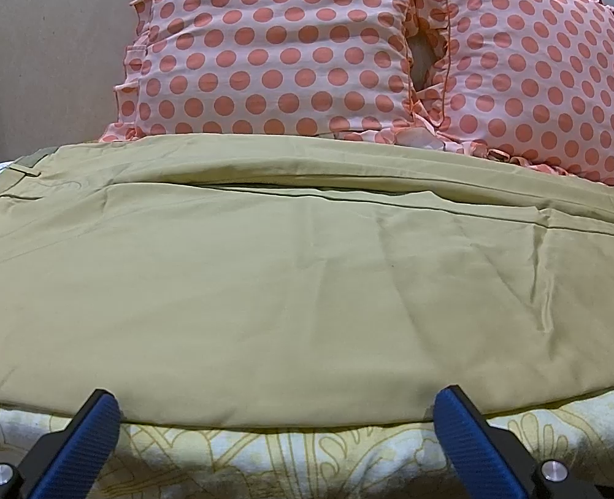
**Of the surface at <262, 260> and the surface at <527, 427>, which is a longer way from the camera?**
surface at <262, 260>

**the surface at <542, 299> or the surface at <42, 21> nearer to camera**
surface at <542, 299>

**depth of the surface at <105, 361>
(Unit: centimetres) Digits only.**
11.7

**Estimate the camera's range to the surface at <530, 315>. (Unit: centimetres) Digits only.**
15.2

